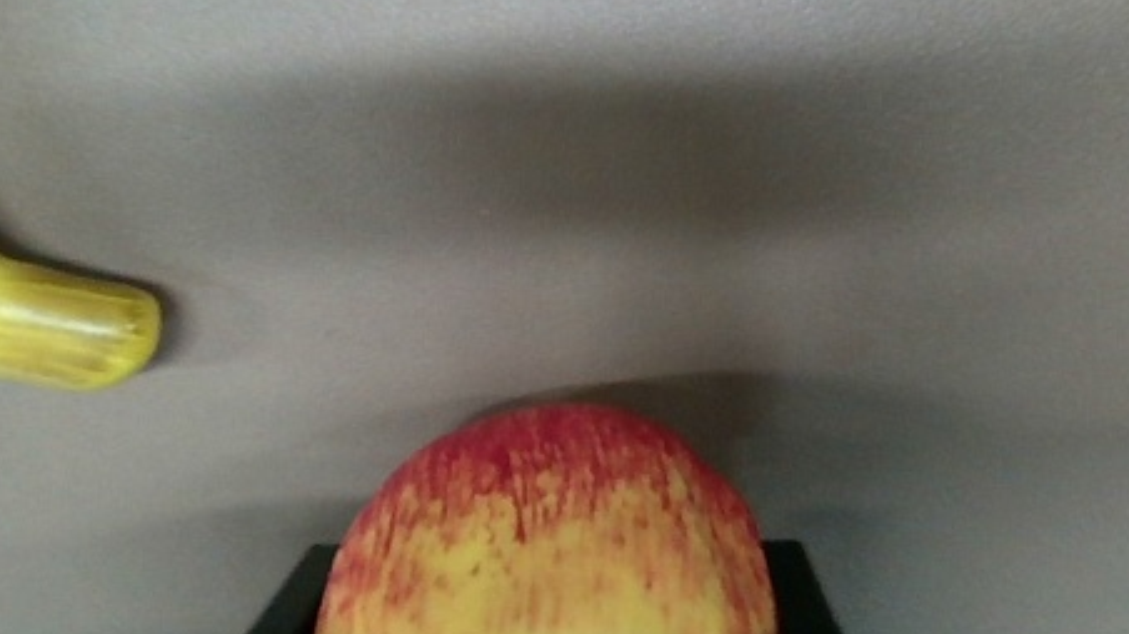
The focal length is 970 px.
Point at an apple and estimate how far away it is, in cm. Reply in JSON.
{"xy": [548, 632], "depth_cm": 11.2}
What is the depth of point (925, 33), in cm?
14.3
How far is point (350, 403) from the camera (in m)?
0.16
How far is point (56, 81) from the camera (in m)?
0.14
